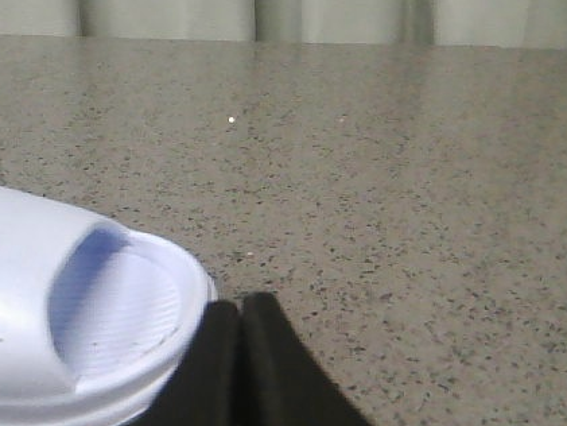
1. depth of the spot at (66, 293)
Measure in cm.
around 22.6 centimetres
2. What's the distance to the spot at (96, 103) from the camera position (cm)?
around 45.2 centimetres
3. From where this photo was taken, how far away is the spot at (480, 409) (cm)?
around 22.1 centimetres
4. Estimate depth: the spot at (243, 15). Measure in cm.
around 59.6 centimetres
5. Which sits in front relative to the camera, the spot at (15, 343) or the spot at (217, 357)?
the spot at (217, 357)
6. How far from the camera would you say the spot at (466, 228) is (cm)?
around 32.0 centimetres
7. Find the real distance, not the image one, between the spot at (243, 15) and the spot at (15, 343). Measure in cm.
around 46.5 centimetres
